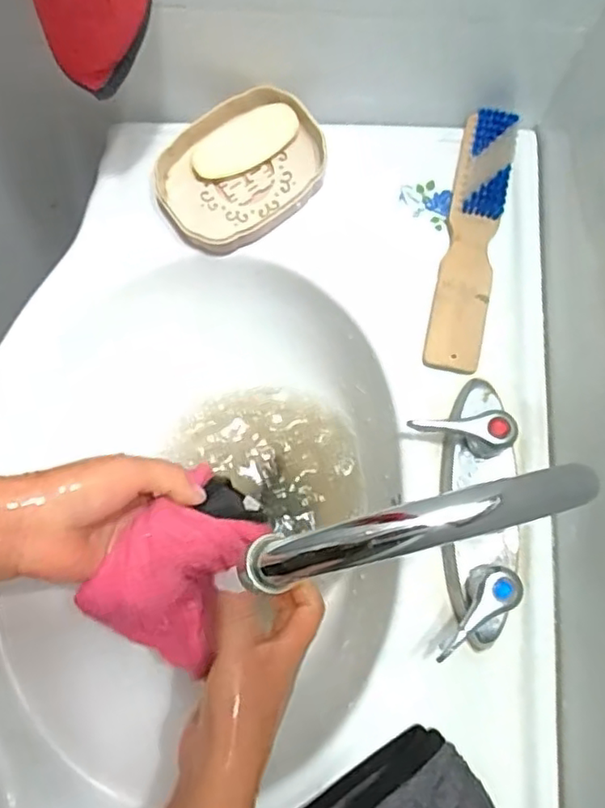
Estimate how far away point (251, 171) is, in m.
0.48
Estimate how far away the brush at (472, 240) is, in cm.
48.4
